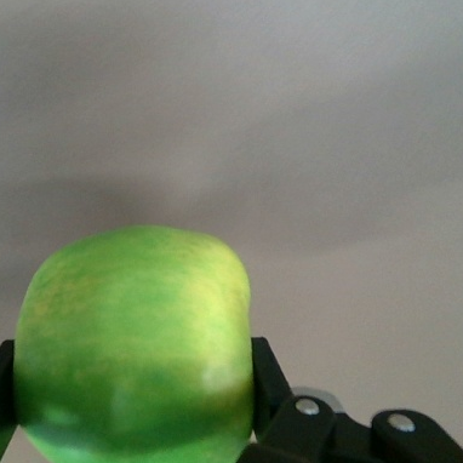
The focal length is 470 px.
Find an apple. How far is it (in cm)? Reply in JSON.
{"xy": [132, 364], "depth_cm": 11.4}
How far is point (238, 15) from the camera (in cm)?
21.4
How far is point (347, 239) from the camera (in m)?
0.263
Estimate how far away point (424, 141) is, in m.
0.238
